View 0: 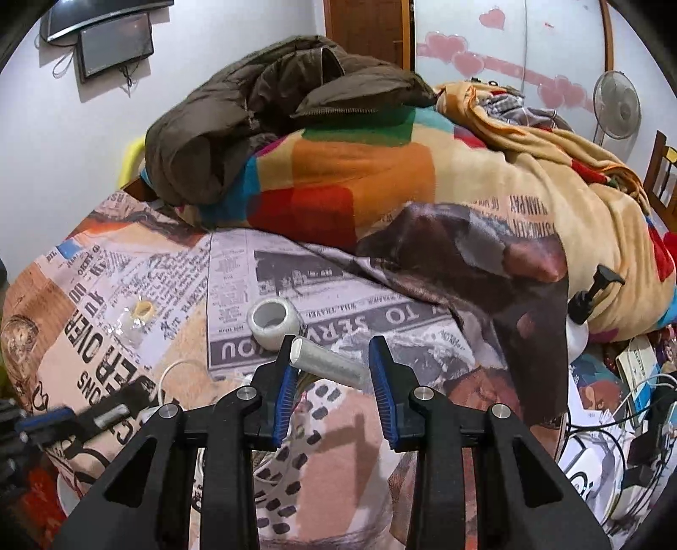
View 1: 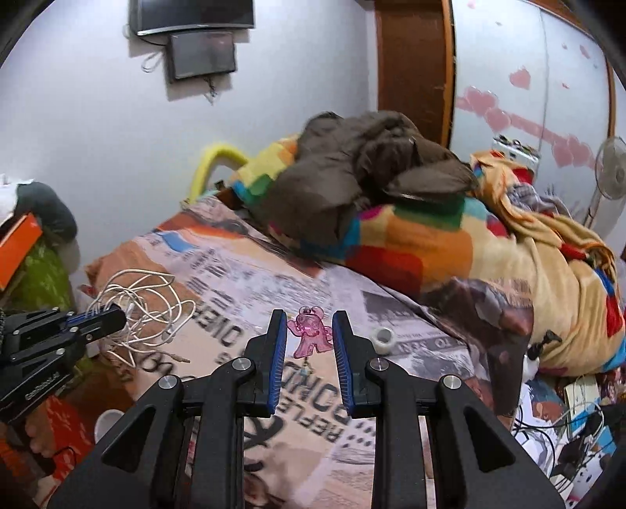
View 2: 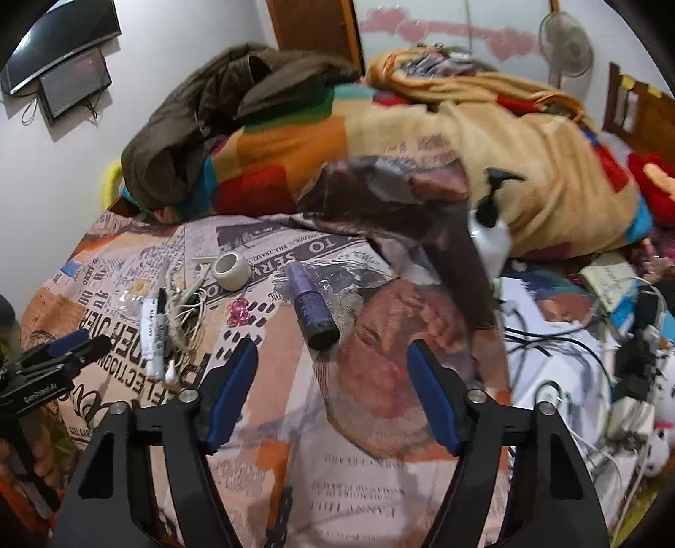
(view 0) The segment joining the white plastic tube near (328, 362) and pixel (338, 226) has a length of 22.6 cm.
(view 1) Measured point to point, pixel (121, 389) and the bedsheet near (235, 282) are 40.7 cm apart.
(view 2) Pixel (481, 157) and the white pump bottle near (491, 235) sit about 12.0 cm from each other.
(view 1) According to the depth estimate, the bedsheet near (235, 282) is 46.1 cm from the camera.
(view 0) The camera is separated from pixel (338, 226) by 30.8 cm.
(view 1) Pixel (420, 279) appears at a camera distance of 42.2 cm.
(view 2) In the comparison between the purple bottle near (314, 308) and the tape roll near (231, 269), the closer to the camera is the purple bottle.
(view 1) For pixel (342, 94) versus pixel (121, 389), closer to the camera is pixel (121, 389).
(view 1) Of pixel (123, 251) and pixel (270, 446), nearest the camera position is pixel (270, 446).
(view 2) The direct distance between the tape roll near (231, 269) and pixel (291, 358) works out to 10.5 cm.
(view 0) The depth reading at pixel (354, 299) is 22.3 cm.
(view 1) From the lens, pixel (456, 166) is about 43.8 cm away.
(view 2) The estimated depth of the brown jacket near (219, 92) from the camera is 36.6 cm.
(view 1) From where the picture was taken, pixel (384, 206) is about 48.9 cm away.
